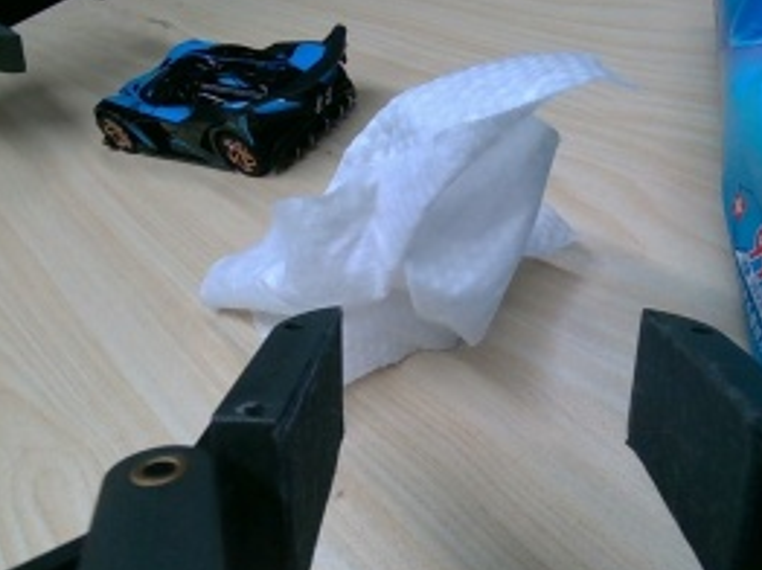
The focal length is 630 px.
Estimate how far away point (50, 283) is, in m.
0.25
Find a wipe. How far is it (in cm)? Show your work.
Location: (399, 248)
Edges: (359, 135), (505, 289)
Size in the image = sqrt((505 - 359)^2 + (289 - 135)^2) = 212 px
True size: about 4.9 cm
Depth = focal length * true size / size in the image = 630 * 4.9 / 212 = 14.6 cm
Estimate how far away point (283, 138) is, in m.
0.26
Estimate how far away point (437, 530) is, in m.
0.14
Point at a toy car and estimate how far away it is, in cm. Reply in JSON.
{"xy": [234, 109], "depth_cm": 25.8}
